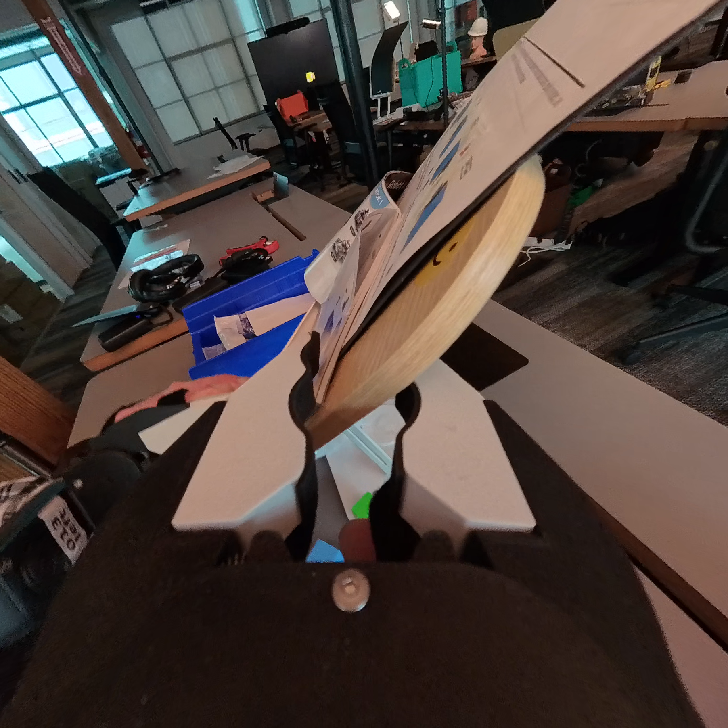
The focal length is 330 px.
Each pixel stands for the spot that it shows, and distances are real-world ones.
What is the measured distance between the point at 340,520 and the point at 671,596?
0.920ft

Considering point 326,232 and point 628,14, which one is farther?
point 326,232

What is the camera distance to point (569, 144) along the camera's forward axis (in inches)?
56.30

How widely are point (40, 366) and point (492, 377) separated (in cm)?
342.8

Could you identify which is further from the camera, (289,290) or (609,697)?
(289,290)

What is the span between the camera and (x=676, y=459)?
32.4 cm

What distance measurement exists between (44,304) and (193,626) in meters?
4.656

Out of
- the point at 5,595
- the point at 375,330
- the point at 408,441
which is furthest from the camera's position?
the point at 5,595

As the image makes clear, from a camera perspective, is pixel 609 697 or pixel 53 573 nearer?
pixel 609 697

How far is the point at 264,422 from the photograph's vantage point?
8.4cm

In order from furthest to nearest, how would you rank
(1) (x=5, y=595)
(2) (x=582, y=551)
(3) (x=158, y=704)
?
(1) (x=5, y=595)
(2) (x=582, y=551)
(3) (x=158, y=704)

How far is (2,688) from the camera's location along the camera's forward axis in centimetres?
28.5

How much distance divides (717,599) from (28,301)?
15.087 ft

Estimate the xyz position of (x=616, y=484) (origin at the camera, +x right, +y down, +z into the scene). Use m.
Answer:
(0.241, 0.116, 0.319)

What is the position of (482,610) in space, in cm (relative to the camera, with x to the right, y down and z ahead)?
(1.7, 3.6, 4.8)

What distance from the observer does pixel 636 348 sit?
48.13 inches

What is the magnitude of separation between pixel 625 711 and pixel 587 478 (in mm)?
352

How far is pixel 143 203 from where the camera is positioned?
160.5 cm

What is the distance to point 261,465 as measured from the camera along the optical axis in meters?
0.072

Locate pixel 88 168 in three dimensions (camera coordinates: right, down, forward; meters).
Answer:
(-4.124, -2.914, 4.707)

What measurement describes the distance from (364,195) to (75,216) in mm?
2619

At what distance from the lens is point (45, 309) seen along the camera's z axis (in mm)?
3225

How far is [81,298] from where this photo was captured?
11.257ft
